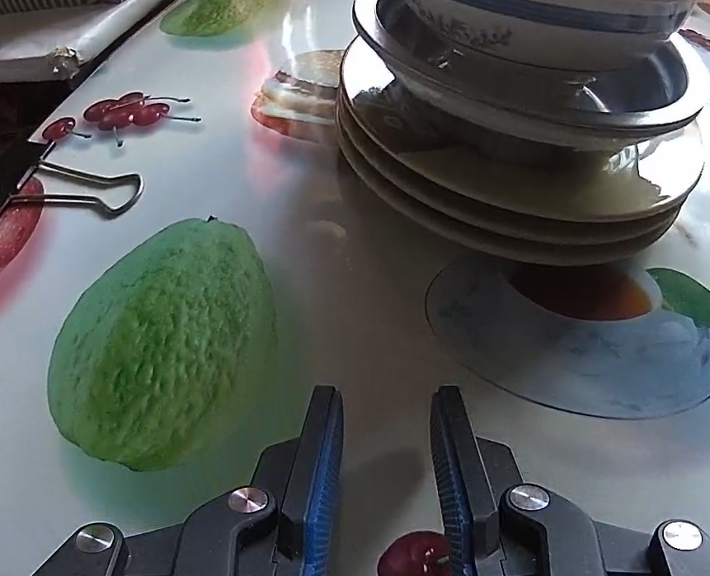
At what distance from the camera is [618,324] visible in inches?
5.87

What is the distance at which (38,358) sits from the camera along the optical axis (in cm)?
14.0

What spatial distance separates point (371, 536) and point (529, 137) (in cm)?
11.2

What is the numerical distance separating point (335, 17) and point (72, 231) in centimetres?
19.6

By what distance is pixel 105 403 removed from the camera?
13.3 cm

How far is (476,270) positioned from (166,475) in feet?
0.371

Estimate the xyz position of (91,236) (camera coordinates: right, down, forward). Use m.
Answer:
(-0.099, -0.019, 0.171)

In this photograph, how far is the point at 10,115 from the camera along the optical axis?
0.565 metres

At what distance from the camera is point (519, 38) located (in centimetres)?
12.1

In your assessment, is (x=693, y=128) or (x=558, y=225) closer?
(x=558, y=225)

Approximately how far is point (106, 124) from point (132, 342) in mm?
125

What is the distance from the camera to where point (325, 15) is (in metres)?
0.273

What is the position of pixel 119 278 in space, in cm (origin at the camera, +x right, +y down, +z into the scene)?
(-8.1, -0.3, 15.9)

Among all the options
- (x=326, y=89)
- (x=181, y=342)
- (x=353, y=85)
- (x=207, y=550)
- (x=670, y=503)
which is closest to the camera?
(x=207, y=550)

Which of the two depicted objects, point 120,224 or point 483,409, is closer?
point 483,409

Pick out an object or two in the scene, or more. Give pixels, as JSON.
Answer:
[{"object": "steel dish", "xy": [674, 96]}]

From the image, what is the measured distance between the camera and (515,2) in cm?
11.0

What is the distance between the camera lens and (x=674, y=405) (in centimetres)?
13.1
